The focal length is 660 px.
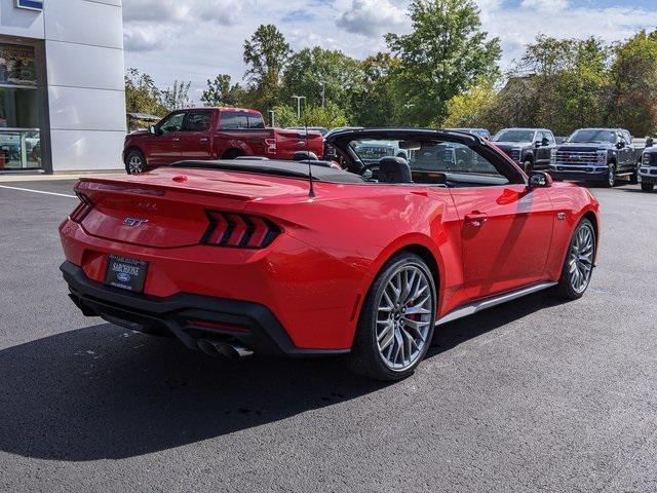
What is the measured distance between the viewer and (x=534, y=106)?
1606 inches

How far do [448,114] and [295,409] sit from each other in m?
55.2

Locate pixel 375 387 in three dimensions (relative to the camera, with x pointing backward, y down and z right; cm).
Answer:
(-382, 81, 27)

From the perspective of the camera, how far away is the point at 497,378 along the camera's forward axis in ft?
13.1

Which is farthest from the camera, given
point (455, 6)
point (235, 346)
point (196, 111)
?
point (455, 6)

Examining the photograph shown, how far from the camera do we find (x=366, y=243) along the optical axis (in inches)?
138

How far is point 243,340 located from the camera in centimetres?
318

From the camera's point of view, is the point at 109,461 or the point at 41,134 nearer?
the point at 109,461

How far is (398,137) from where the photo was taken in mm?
5070

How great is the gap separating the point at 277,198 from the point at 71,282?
1384mm

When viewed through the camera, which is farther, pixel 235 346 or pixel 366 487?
pixel 235 346

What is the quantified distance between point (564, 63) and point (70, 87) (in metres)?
31.4

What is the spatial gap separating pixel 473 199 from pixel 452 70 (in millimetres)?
55726

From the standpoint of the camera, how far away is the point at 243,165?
14.2 feet

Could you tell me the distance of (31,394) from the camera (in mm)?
3568

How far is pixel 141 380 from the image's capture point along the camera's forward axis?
12.6ft

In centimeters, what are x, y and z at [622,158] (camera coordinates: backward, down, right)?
(-2217, -293, 981)

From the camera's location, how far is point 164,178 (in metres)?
3.87

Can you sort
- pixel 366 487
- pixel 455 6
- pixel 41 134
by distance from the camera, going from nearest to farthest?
pixel 366 487 < pixel 41 134 < pixel 455 6

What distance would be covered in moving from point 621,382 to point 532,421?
900 millimetres

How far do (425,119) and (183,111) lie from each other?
44606 mm

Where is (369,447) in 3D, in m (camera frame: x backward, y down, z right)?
(-3.08, 0.93, 0.19)

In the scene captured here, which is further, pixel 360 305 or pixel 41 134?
pixel 41 134
